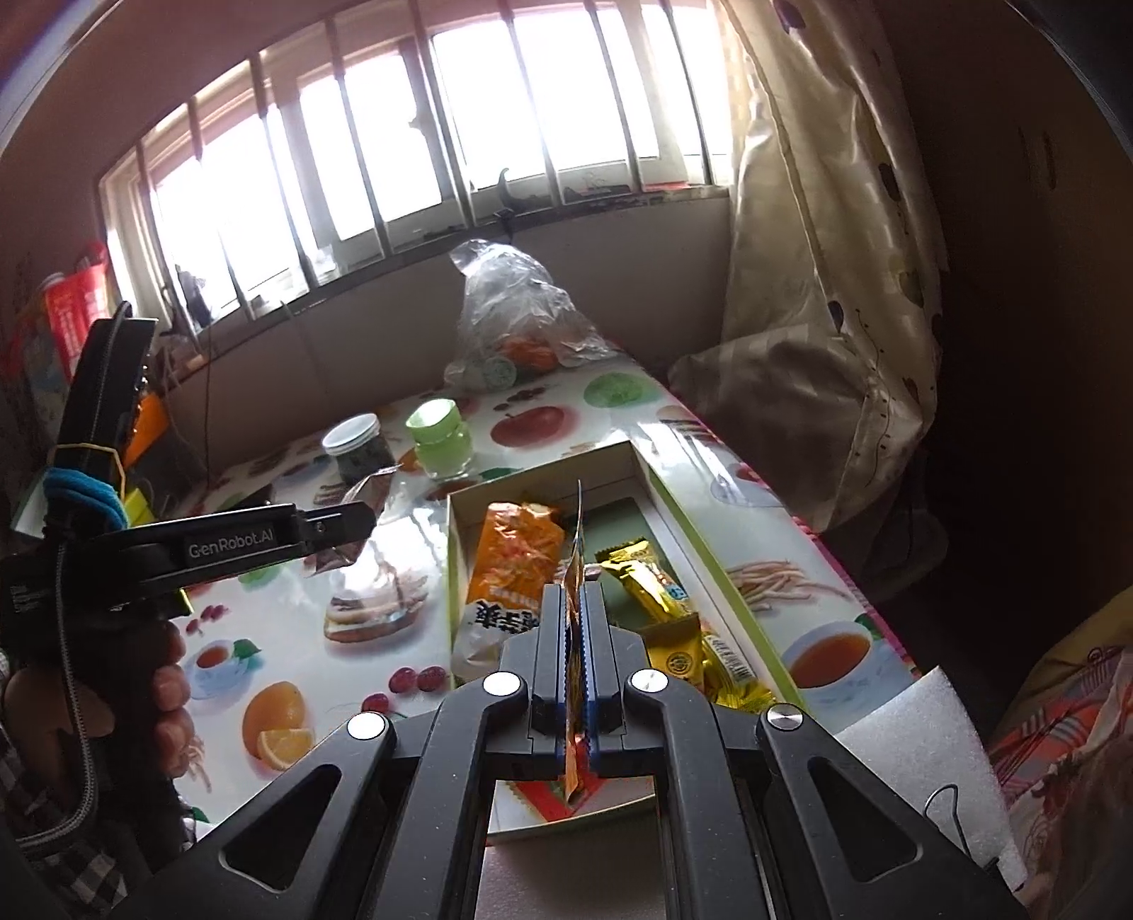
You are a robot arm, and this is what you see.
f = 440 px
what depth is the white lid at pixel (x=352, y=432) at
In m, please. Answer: 0.429 m
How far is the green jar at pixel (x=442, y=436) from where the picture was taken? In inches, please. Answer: 15.7 in
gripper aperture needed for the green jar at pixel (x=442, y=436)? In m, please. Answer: 0.055 m
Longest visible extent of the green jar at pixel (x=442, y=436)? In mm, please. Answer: 80 mm
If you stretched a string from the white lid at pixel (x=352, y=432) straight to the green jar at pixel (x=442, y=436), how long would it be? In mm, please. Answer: 119 mm
